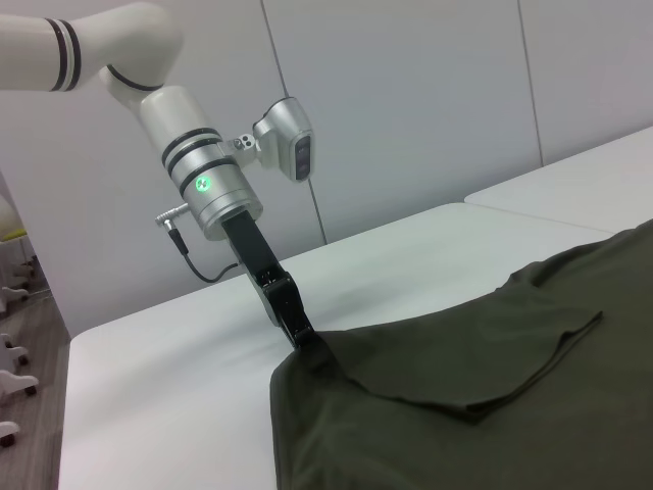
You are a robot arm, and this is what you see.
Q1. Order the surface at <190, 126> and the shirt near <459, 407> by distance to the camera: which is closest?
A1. That would be the shirt near <459, 407>.

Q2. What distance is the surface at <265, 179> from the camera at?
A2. Depth: 93.7 cm.

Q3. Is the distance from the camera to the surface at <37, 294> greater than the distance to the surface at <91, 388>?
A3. Yep

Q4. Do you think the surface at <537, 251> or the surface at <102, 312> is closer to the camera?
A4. That would be the surface at <537, 251>.

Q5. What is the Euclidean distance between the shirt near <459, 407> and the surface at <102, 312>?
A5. Roughly 61.8 cm in a straight line.

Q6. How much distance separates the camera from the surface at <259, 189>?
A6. Roughly 93.8 cm from the viewpoint.

